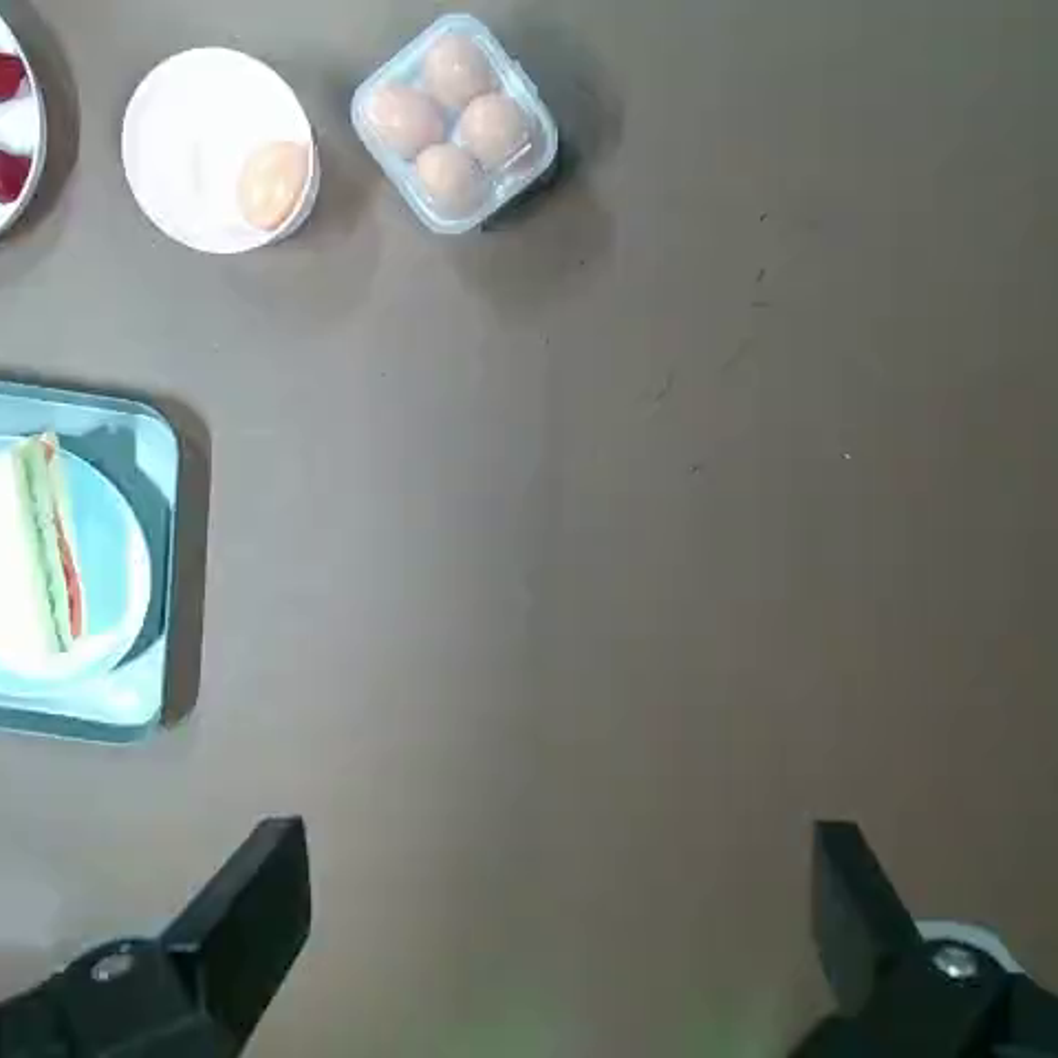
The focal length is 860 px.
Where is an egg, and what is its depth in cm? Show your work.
Location: (272, 184)
Edges: (259, 228), (283, 139)
Apparent size = √((283 - 259)² + (228 - 139)²) = 92 px
Real size ≈ 5.8 cm
Distance = focal length · real size / apparent size = 860 · 5.8 / 92 = 54.2 cm
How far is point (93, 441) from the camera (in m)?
0.590
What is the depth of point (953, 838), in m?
0.630
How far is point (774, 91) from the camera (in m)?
0.548
